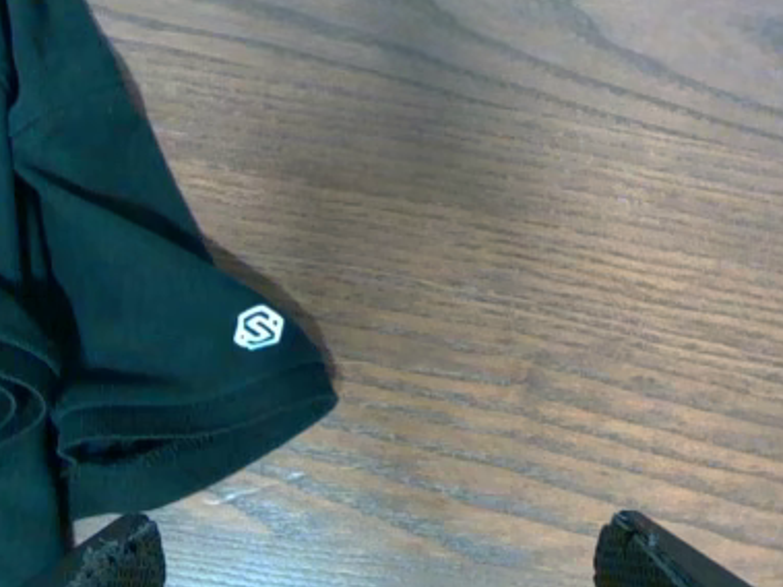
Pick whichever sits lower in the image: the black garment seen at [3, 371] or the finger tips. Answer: The finger tips
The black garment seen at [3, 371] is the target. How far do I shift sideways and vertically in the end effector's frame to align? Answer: Left: 12.5 cm; down: 4.3 cm
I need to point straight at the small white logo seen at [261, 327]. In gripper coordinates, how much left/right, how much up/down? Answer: Left: 4.5 cm; down: 4.5 cm
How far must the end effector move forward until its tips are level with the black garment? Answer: About 11.8 cm
